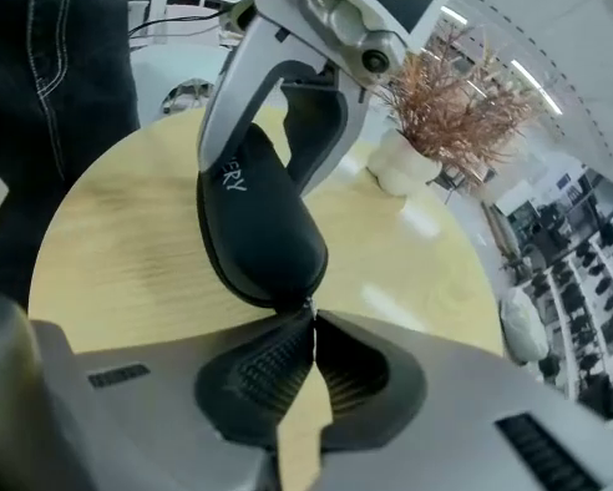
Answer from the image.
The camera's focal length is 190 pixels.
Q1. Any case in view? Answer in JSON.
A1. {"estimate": true}

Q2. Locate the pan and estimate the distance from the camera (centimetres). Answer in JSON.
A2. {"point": null, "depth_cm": null}

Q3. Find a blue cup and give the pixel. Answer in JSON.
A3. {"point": null}

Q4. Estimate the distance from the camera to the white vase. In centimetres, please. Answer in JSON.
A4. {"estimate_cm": 21.9}

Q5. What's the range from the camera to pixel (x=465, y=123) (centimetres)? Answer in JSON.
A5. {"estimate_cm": 13.9}

